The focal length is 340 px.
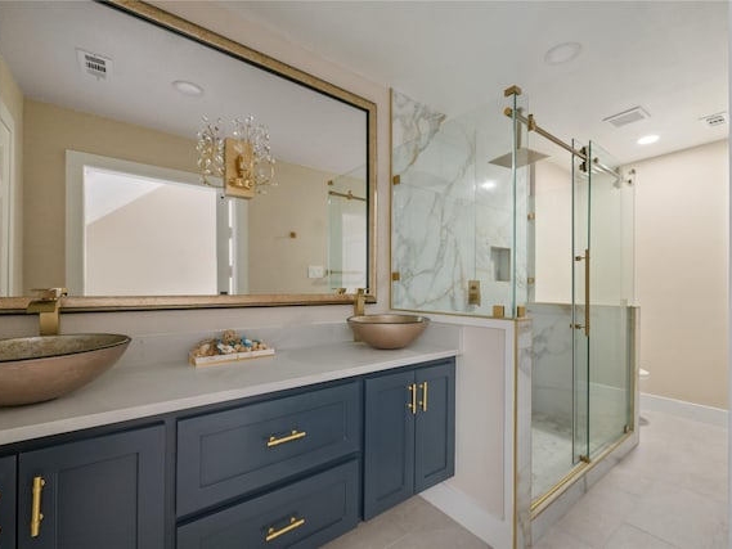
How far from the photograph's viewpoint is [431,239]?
7.08 feet

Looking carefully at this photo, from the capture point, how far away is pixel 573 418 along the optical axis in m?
2.20

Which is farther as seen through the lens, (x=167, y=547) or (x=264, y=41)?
(x=264, y=41)

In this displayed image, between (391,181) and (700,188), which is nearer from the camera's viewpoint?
(391,181)

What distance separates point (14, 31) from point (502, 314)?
2.14 m

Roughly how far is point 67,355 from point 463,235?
1.83m

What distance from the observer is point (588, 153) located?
2153 mm

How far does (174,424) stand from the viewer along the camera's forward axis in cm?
100

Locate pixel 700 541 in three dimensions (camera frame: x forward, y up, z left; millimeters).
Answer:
(1486, -1238, -1551)

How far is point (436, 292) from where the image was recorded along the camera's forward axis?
79.7 inches

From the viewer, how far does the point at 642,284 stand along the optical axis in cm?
322

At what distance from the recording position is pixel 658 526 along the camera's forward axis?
1.60m

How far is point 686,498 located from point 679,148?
290cm

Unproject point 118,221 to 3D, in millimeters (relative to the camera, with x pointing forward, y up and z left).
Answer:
(1386, 207, 964)

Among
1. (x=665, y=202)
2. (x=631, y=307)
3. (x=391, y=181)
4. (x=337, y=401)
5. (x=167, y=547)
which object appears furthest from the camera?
(x=665, y=202)

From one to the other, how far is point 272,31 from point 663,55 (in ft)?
6.92

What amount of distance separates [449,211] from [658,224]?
2.52m

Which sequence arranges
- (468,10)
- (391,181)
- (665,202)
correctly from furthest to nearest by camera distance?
(665,202) > (391,181) > (468,10)

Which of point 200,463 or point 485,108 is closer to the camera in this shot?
point 200,463

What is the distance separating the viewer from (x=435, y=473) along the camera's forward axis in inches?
63.2

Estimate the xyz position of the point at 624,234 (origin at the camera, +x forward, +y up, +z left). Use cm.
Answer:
(260, 32, -207)

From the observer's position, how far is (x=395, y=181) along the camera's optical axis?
85.7 inches

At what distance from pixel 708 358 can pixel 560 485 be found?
7.41 ft
